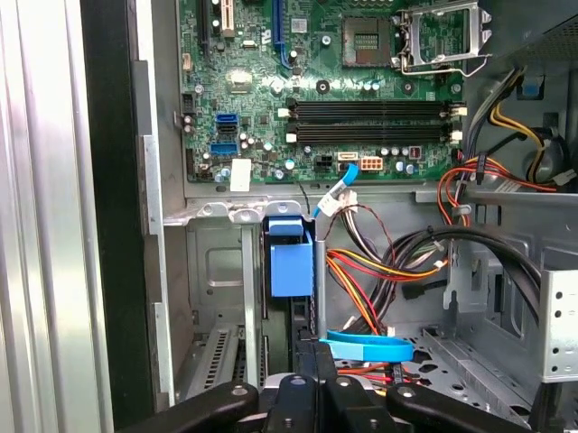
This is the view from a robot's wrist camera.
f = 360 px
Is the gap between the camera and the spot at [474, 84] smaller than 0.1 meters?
No.
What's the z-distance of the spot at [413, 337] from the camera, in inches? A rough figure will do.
Approximately 14 inches.
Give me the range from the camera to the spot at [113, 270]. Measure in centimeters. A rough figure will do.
Approximately 16 centimeters.
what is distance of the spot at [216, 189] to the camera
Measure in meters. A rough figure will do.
Approximately 0.32 meters.
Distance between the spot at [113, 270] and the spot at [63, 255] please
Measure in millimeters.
Approximately 218 millimeters.
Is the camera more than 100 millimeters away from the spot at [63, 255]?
Yes.
